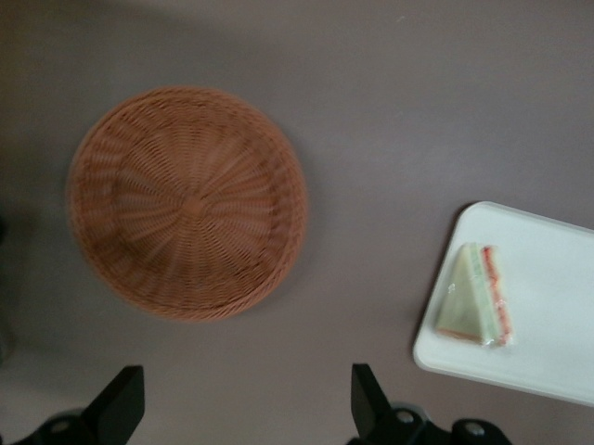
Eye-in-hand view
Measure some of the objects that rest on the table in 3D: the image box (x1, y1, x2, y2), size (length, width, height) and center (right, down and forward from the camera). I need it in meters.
1. brown wicker basket: [68, 87, 306, 320], [0.283, 0.281, 0.060], [-0.137, -0.019, 0.471] m

